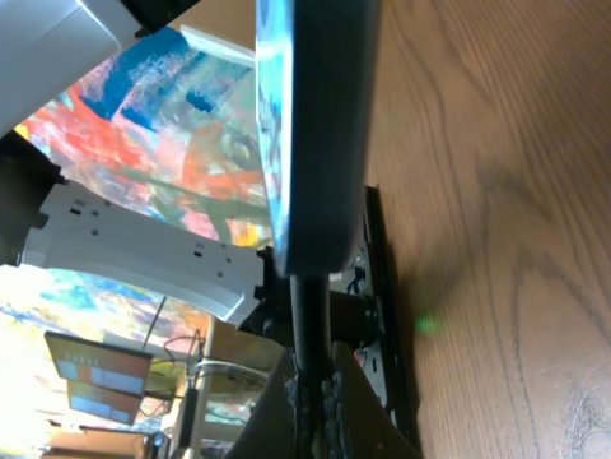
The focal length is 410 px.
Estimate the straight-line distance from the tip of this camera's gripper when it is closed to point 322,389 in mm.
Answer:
19

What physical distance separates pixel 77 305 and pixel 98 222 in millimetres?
1572

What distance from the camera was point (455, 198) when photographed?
40.9 cm

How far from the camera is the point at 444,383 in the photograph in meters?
0.359

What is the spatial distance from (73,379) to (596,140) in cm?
205.7

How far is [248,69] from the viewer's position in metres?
0.854

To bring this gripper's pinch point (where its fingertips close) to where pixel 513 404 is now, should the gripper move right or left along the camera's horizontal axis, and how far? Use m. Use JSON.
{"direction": "right", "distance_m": 0.147}

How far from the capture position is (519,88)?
14.28 inches

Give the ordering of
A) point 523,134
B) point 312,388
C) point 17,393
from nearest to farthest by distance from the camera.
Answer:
point 312,388
point 523,134
point 17,393

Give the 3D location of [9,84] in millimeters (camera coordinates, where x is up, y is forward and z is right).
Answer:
(82, 229, -167)

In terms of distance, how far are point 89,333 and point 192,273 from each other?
5.809ft

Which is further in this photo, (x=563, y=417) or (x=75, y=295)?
(x=75, y=295)

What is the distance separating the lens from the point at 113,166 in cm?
105.1

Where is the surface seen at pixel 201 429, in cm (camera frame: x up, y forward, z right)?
(-68.6, 141.5, -35.7)

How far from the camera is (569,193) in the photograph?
291 millimetres

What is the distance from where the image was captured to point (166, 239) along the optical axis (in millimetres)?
368

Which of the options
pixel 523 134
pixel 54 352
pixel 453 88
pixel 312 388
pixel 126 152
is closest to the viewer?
pixel 312 388

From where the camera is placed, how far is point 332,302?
17.01 inches

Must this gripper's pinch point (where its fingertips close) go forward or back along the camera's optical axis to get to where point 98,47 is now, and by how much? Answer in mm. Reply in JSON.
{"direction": "forward", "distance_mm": 122}

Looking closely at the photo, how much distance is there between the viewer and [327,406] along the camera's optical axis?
0.235ft

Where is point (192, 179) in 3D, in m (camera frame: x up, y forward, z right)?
(0.132, 1.086, -0.297)

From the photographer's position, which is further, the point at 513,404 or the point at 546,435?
the point at 513,404

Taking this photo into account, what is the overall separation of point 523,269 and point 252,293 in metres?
0.227

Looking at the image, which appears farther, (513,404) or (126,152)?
(126,152)

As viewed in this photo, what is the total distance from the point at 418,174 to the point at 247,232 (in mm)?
816

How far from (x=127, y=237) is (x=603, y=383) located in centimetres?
35.2

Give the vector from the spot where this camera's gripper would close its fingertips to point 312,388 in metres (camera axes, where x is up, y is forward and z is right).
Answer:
(0.004, -0.017, 0.002)
